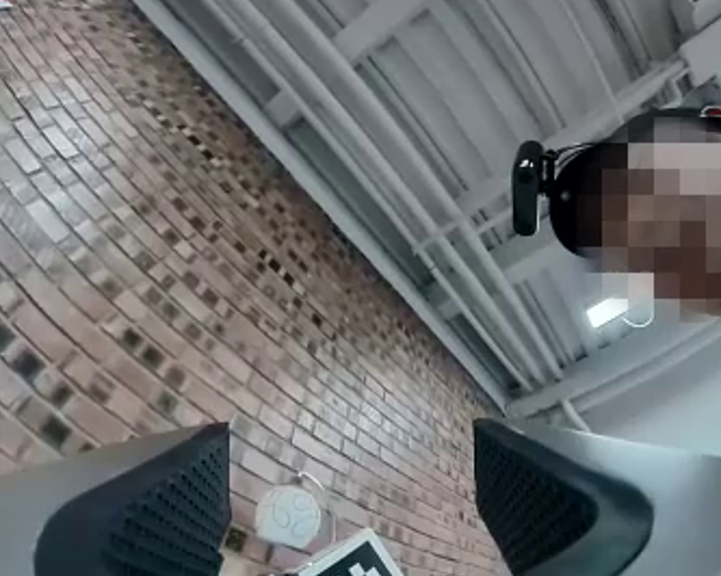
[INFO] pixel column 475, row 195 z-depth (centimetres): 196
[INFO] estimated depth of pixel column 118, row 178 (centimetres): 75
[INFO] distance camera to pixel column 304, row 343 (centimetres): 108
